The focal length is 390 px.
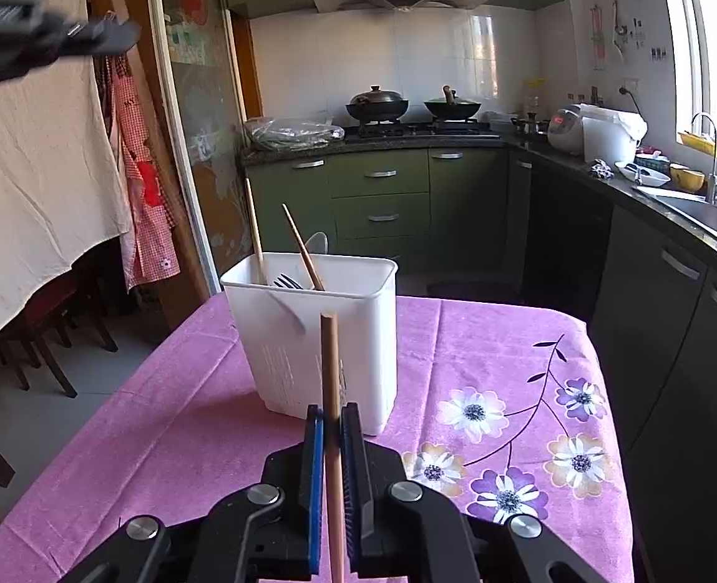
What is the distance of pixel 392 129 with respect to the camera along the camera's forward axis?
6.253 ft

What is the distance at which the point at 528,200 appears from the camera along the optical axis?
1549 millimetres

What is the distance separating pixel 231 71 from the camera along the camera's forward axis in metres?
1.679

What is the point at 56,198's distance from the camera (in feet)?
2.978

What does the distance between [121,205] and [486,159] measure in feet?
5.198

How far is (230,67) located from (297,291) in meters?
1.903

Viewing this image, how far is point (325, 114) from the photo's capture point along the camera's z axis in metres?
2.095

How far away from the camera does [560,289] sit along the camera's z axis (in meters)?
1.325

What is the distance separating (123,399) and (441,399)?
39.1 cm

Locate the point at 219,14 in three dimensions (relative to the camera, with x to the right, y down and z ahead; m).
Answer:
(-0.652, -1.433, 1.483)

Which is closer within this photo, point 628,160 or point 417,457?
point 417,457

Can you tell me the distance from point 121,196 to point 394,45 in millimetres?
1709

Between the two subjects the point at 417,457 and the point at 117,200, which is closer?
the point at 417,457

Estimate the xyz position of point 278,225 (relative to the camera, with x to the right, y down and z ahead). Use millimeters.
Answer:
(-402, -343, 1917)

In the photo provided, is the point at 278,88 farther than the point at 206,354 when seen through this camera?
Yes

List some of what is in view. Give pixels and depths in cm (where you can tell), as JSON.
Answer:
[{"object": "hanging white cloth", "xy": [10, 165]}, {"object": "fork", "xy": [285, 280]}, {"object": "white utensil holder", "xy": [310, 339], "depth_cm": 30.8}, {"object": "light wooden chopstick", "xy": [330, 364], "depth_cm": 12.4}, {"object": "sink", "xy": [703, 208]}, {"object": "table", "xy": [179, 414], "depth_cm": 39.0}]

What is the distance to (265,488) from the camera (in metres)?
0.079

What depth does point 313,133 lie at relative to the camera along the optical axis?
178.3 cm
